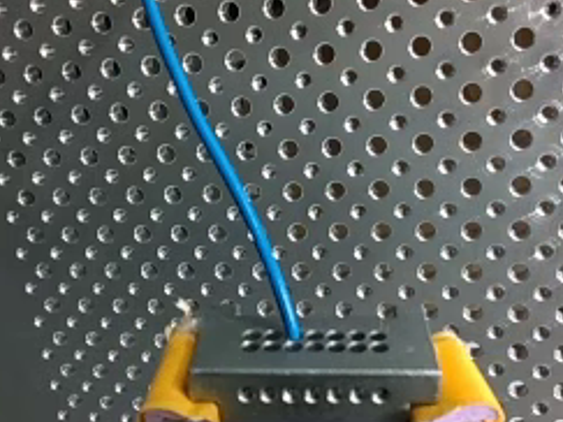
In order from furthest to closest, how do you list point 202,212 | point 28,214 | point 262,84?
point 28,214, point 202,212, point 262,84

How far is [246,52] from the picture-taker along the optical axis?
12.14 inches

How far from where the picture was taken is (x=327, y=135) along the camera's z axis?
1.018ft

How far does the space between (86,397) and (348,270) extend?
17.3cm

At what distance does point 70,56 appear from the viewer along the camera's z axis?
1.084ft

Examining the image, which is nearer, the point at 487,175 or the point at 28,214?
the point at 487,175

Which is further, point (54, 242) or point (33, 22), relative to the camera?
point (54, 242)

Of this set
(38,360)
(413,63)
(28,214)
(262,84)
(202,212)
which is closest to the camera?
(413,63)

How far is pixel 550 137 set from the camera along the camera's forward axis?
28.6 cm

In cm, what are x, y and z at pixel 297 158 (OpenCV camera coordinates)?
(0.7, -2.4, 31.7)

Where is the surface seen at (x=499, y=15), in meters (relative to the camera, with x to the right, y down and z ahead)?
(0.086, -0.078, 0.279)

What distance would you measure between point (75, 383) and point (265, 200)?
163 millimetres

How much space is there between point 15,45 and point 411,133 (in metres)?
0.188

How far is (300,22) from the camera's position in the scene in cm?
29.8

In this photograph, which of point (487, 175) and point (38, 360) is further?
point (38, 360)

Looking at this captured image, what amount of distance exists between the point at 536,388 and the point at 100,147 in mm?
237

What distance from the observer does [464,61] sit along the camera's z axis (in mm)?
286

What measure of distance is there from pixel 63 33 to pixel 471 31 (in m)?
0.182

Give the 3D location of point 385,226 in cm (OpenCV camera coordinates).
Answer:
(4.8, 0.7, 31.9)

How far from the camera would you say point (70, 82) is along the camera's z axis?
334 mm

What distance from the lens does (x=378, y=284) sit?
32.6cm

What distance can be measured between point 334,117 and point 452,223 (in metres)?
0.071

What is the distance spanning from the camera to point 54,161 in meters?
0.352
